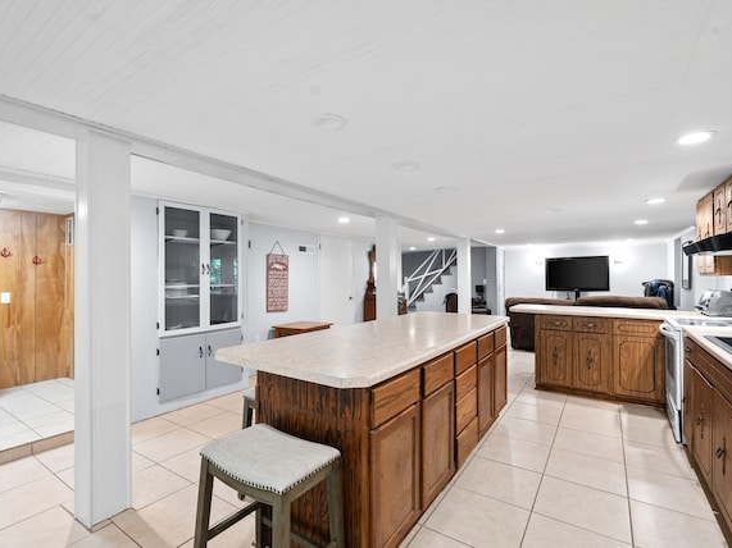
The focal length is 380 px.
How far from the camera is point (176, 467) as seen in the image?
2.63m

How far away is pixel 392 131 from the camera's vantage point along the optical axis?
2.16 metres

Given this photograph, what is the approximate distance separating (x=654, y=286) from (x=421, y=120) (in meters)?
8.60

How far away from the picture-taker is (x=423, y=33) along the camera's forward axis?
4.26ft

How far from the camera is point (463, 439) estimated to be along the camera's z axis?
247cm

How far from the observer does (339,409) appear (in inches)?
62.8

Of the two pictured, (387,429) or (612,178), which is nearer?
(387,429)

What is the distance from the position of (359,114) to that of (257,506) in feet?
6.21

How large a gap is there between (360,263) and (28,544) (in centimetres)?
628

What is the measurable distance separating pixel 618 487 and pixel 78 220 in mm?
3489

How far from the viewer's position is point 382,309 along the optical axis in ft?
14.8

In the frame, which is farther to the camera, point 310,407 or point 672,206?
point 672,206

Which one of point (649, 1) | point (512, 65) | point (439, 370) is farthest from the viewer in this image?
point (439, 370)

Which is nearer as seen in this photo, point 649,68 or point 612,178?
point 649,68

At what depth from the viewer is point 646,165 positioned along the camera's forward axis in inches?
112

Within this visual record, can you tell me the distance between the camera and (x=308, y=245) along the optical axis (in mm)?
6320

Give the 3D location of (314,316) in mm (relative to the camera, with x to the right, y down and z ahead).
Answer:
(-877, 731, 6380)

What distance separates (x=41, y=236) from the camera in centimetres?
431

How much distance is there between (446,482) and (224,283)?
127 inches

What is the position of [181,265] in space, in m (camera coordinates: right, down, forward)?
(-1.96, -0.09, 3.97)

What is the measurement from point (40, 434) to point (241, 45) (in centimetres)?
343

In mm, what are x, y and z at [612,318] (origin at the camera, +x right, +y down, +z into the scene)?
(2458, 443, 3794)

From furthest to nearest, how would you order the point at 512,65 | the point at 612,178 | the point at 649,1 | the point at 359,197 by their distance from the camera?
the point at 359,197 > the point at 612,178 > the point at 512,65 > the point at 649,1
